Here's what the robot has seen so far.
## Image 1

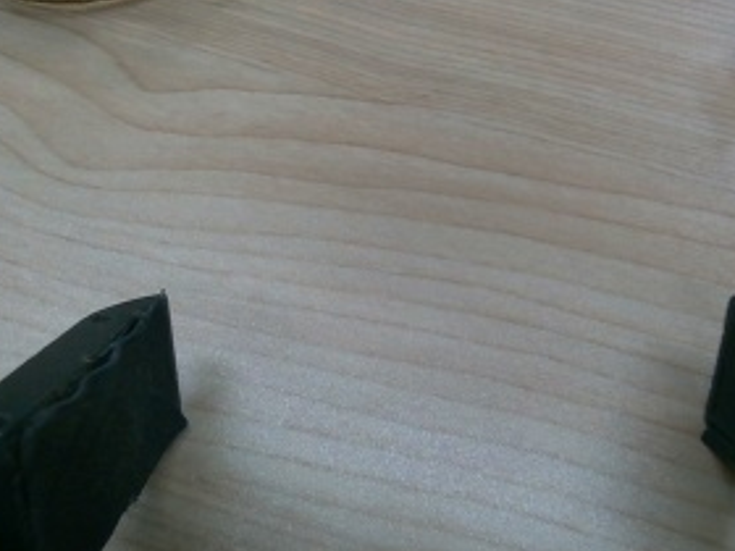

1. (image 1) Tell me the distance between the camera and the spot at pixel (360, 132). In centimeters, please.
~12.7 cm
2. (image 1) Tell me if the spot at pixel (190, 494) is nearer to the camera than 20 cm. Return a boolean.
true
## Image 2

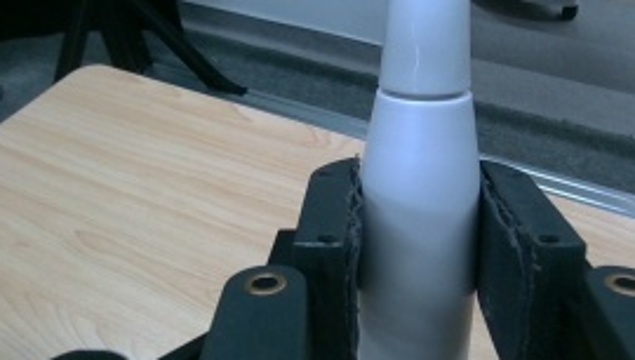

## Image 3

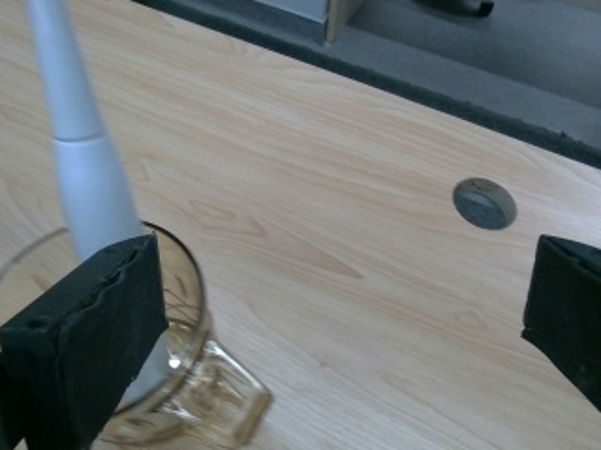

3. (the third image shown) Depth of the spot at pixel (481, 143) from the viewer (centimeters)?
~34.4 cm
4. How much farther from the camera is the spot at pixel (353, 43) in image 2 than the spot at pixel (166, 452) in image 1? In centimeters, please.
141.8 cm
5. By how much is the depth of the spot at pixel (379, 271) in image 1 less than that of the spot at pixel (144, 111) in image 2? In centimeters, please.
39.7 cm
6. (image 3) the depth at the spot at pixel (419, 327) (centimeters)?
~25.2 cm
